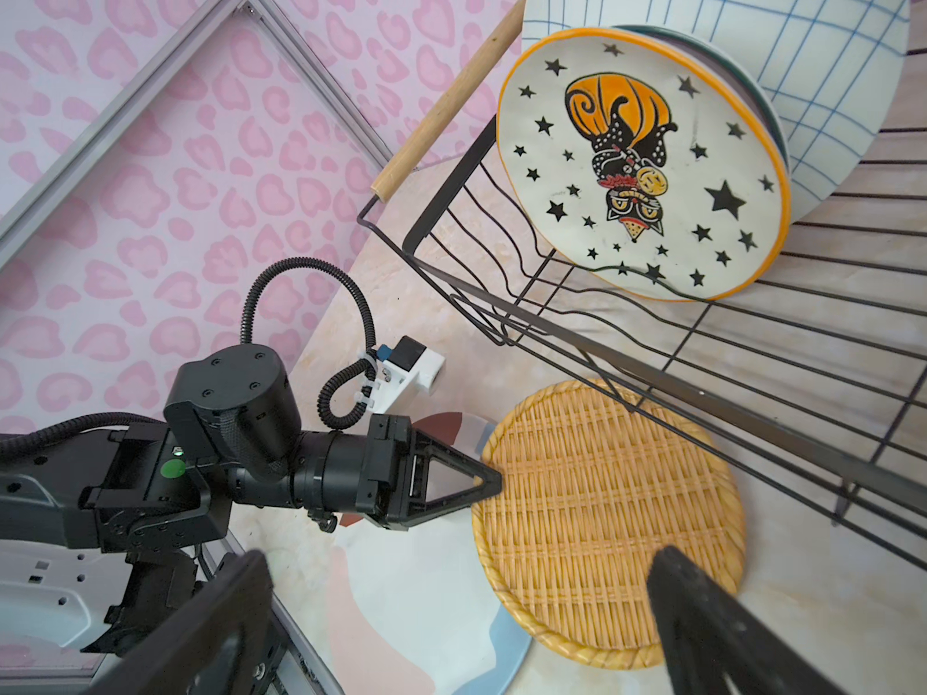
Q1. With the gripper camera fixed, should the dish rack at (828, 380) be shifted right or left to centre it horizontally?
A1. left

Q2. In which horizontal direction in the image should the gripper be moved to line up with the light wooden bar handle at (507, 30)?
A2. right

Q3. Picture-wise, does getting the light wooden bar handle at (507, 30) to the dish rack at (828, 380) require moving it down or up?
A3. down

